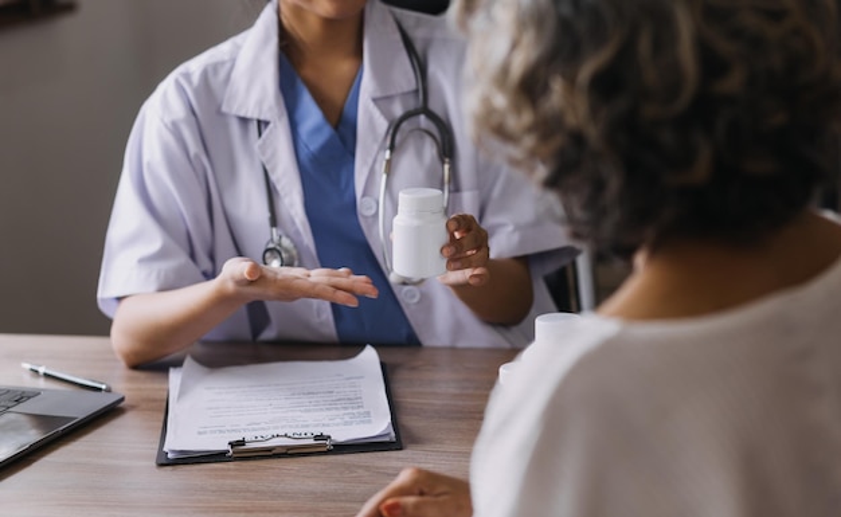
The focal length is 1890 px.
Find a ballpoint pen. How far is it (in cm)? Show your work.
Pixel: (66, 378)
Endpoints: (20, 364), (110, 390)
Size in pixels = √((110 - 20)² + (390 - 364)²) = 94 px
Actual size ≈ 9.7 cm
Depth = focal length · actual size / size in pixels = 1890 · 9.7 / 94 = 195.0 cm
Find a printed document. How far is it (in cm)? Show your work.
Pixel: (277, 403)
Endpoints: (169, 411), (384, 395)
Size in pixels = √((384 - 169)² + (411 - 395)²) = 216 px
Actual size ≈ 21.7 cm
Depth = focal length · actual size / size in pixels = 1890 · 21.7 / 216 = 189.9 cm
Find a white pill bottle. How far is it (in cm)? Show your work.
Pixel: (419, 234)
Endpoints: (417, 279), (421, 188)
Size in pixels = √((421 - 417)² + (279 - 188)²) = 91 px
Actual size ≈ 9.2 cm
Depth = focal length · actual size / size in pixels = 1890 · 9.2 / 91 = 191.1 cm
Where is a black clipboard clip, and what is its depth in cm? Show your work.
Pixel: (280, 445)
Endpoints: (229, 449), (332, 441)
Size in pixels = √((332 - 229)² + (449 - 441)²) = 103 px
Actual size ≈ 9.9 cm
Depth = focal length · actual size / size in pixels = 1890 · 9.9 / 103 = 181.7 cm
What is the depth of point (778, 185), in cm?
132.8
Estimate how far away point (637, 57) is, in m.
1.285
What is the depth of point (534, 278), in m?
2.220
